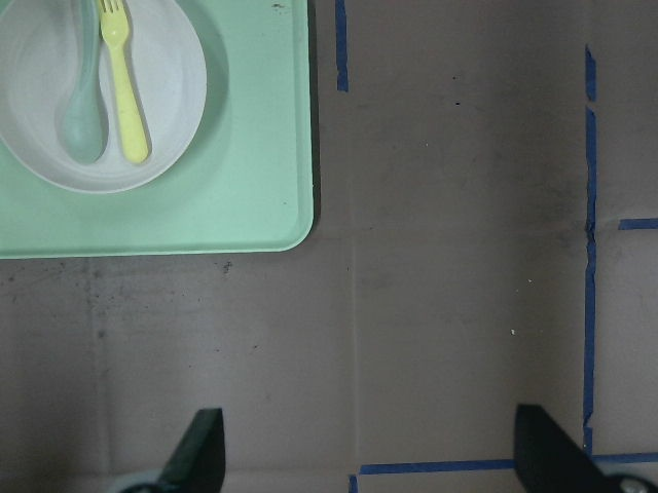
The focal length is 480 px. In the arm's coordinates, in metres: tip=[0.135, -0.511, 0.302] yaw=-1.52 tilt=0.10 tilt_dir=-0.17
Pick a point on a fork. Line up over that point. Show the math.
Fork: at (115, 28)
Spot straight below the gripper: (340, 306)
Offset right in the image ≈ -0.200 m
Offset up in the image ≈ 0.261 m
Image right, in the arm's axes = (cos(yaw), sin(yaw)) = (cos(-1.52), sin(-1.52)) = (0.051, -0.999)
Image up, in the arm's axes = (-sin(yaw), cos(yaw)) = (0.999, 0.051)
Move = offset right · image right + offset up · image up = -0.200 · (0.051, -0.999) + 0.261 · (0.999, 0.051) = (0.251, 0.213) m
Goal = tip + move = (0.135, -0.511) + (0.251, 0.213) = (0.386, -0.298) m
Length of the move = √(0.251² + 0.213²) = 0.329 m
Already lined up (within 0.02 m)? 0.329 ≥ 0.02, so no
